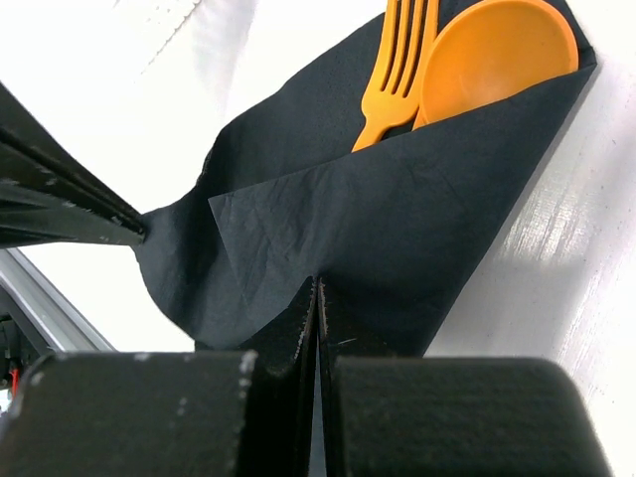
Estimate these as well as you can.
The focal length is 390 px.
The straight-line distance between the round-bowled spoon at <497, 50> and point <347, 140> is six centimetres.
The straight-line distance between point <415, 165> and the fork at <397, 70> is four centimetres.
The straight-line distance between point <496, 328> and point <230, 19> is nineteen centimetres.
